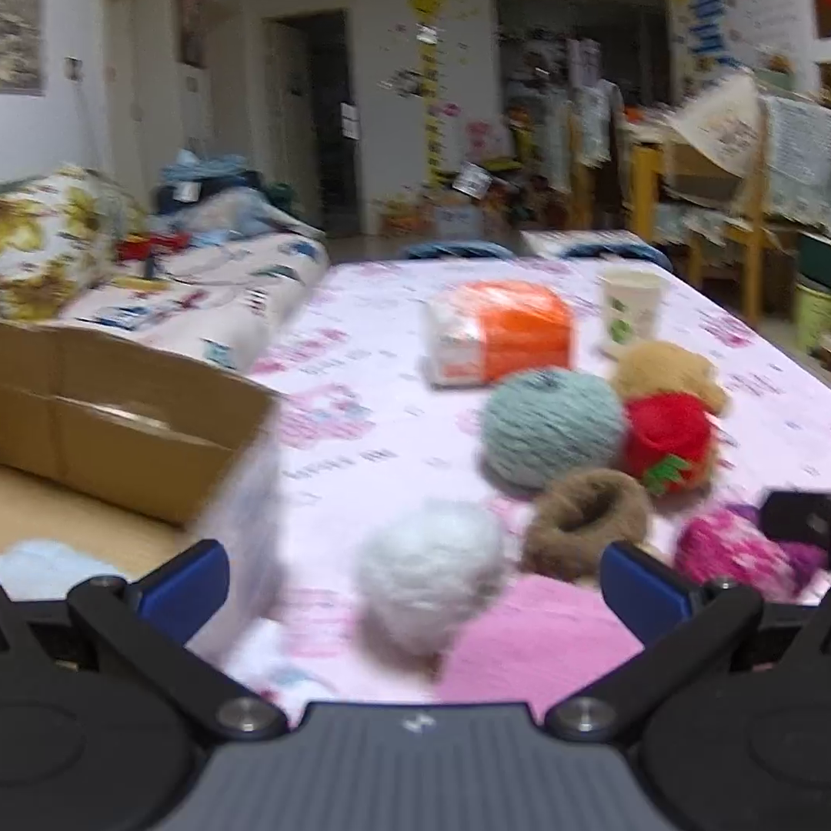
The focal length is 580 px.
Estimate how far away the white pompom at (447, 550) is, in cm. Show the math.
Real size ≈ 6.5 cm
Endpoints: (377, 622), (487, 510)
Size in the image = √((487 - 377)² + (622 - 510)²) = 157 px
Depth = focal length · real size / size in the image = 580 · 6.5 / 157 = 24.0 cm
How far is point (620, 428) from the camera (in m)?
0.320
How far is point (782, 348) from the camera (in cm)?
170.1
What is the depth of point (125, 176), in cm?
243.0
